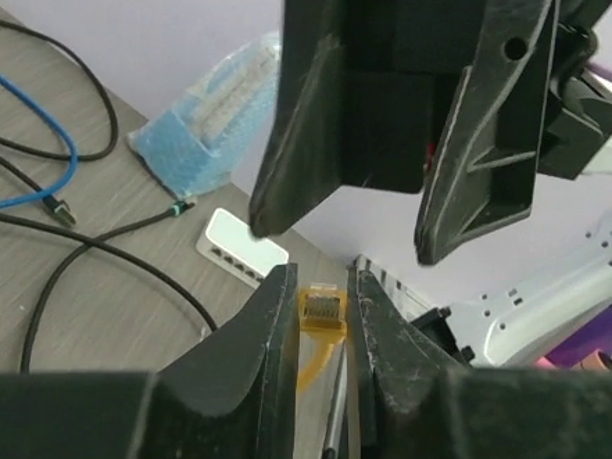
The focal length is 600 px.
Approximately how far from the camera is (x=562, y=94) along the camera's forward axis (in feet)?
1.04

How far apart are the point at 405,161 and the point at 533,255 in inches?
26.62

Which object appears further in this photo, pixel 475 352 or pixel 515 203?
pixel 475 352

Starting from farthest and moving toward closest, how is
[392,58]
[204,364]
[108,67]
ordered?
1. [108,67]
2. [392,58]
3. [204,364]

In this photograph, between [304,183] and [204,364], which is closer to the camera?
[204,364]

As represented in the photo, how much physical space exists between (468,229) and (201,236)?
0.50 m

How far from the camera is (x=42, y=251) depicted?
533mm

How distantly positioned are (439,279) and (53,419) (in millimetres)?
895

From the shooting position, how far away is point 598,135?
32.7cm

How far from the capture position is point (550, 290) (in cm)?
53.5

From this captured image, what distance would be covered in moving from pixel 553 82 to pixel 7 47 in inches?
25.30

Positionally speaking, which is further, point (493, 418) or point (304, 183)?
point (304, 183)

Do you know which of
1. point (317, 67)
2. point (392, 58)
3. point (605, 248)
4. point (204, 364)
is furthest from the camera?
point (605, 248)

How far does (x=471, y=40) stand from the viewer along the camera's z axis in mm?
224

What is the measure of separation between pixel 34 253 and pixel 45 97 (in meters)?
0.24

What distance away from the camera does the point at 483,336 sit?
54.6 centimetres

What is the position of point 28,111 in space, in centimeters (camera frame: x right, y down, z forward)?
(-29.8, -12.8, 65.0)

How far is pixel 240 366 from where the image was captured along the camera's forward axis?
3.31 inches

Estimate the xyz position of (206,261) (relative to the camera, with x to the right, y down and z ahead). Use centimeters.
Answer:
(-10.8, 3.4, 66.5)

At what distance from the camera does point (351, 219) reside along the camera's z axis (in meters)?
0.88

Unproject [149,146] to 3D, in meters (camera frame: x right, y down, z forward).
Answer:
(-0.183, -0.099, 0.709)

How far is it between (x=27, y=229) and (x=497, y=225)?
1.491 ft

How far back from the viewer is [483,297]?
57.4cm
